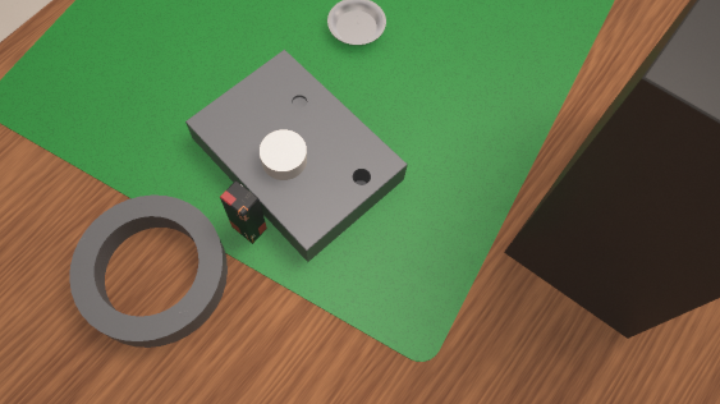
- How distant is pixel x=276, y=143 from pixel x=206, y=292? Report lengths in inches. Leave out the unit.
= 5
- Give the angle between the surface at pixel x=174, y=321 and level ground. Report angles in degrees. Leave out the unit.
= 0
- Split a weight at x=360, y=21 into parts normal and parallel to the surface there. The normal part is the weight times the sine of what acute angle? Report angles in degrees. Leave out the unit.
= 90
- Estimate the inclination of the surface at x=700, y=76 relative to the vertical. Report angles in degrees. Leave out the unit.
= 90
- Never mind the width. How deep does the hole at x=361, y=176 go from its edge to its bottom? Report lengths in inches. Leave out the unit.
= 1
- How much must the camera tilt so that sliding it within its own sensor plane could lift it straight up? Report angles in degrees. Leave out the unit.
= 67
